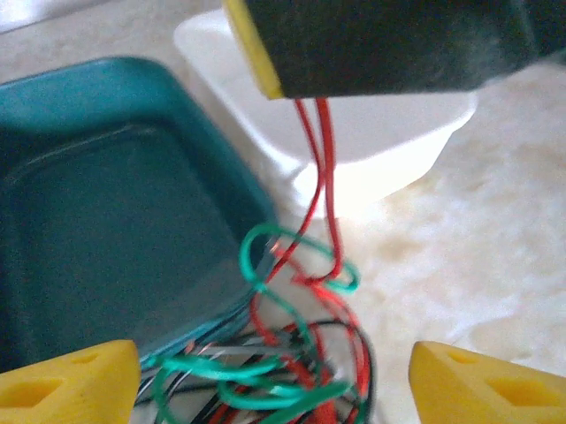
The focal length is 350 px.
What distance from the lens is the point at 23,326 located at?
19.3 cm

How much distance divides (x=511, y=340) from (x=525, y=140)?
0.17m

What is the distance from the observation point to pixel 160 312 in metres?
0.20

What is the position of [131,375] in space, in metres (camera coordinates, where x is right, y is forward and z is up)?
(-0.028, 0.067, -0.031)

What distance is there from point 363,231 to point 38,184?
23.8 cm

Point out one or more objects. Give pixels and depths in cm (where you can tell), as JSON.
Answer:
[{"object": "tabletop", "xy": [504, 265], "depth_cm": 21.3}, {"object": "teal tray", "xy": [106, 221], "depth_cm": 23.5}, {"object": "cables", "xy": [221, 367]}]

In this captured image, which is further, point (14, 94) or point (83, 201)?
point (14, 94)

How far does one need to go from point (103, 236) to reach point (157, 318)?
7.2cm

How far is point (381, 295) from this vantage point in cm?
20.4

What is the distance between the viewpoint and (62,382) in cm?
6.2

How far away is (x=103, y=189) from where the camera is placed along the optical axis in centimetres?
25.1

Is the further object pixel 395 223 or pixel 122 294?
pixel 395 223

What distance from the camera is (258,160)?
268 millimetres

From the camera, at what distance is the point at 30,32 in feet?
1.30

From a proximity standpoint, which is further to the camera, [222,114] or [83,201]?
[222,114]

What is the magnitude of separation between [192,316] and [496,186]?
0.748ft

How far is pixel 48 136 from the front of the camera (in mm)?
285

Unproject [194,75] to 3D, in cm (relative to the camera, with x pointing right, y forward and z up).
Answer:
(-8.1, 33.8, 13.6)
